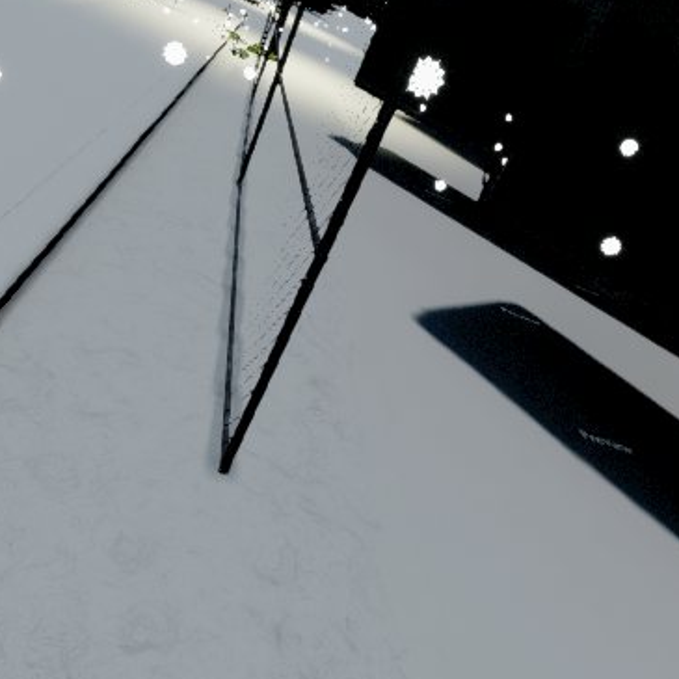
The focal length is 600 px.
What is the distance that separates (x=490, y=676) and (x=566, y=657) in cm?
62

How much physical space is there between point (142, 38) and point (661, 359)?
11477 mm

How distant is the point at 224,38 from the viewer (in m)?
16.9

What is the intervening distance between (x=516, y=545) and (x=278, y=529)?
6.02 feet

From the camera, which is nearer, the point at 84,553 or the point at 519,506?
the point at 84,553

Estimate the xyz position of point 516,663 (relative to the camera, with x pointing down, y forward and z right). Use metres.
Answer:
(1.76, 3.29, 0.95)

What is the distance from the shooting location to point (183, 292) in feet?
15.5

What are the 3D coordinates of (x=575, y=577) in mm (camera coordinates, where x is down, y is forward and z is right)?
(1609, 4114, 1591)

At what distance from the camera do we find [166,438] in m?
3.36

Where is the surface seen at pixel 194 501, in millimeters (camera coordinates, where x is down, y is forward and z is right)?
(841, 3080, -761)

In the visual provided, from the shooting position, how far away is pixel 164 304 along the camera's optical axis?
4505 millimetres

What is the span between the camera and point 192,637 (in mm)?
2505

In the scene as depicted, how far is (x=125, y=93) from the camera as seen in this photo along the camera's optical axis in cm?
822

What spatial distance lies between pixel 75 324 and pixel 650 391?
23.3 feet

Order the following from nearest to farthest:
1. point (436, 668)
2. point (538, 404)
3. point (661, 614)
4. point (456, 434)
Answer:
point (436, 668), point (661, 614), point (456, 434), point (538, 404)

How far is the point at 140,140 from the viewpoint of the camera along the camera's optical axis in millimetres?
7128

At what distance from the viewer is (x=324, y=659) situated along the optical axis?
2.69m

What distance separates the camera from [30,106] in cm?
628

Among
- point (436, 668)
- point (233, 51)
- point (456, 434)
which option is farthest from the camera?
point (233, 51)

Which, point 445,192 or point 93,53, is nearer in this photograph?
point 93,53

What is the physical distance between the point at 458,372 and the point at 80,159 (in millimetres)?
4221

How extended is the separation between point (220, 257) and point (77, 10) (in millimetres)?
9466

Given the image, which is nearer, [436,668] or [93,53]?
[436,668]
